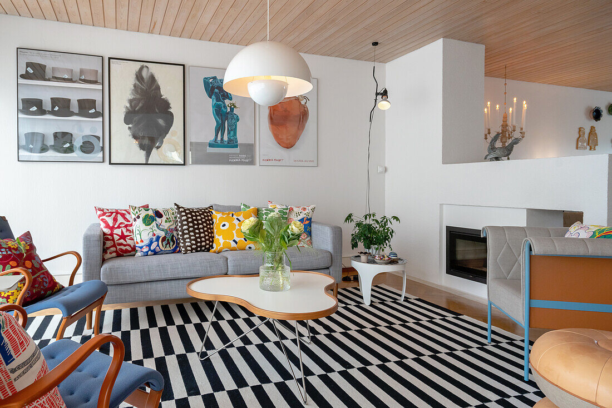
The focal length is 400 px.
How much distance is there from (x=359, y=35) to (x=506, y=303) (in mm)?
3135

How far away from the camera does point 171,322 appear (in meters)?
3.28

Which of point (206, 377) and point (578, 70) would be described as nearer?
point (206, 377)

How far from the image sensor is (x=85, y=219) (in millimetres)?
4094

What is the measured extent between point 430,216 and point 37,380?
4.19 m

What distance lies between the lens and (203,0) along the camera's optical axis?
11.5ft

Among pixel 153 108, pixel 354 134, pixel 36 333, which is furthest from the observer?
pixel 354 134

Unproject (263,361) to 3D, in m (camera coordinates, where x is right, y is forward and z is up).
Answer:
(-0.27, 2.55, -1.00)

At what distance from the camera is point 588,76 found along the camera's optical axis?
228 inches

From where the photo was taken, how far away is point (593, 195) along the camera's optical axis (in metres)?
3.06

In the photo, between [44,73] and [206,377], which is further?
[44,73]

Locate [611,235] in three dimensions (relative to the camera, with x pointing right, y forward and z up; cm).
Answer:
(181, 236, -19)

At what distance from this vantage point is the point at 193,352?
8.70 ft

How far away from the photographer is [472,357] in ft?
8.57

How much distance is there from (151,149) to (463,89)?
3515 mm

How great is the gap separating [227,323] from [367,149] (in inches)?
122

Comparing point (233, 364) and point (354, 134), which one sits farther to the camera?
point (354, 134)

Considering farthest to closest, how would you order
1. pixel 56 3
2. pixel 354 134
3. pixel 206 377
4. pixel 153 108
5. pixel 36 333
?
1. pixel 354 134
2. pixel 153 108
3. pixel 56 3
4. pixel 36 333
5. pixel 206 377

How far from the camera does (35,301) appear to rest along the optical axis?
2453 mm

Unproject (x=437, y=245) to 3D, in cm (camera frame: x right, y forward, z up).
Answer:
(150, 455, -48)

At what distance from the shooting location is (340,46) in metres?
4.73

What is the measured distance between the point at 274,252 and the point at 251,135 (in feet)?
8.35

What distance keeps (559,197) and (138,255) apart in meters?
3.66
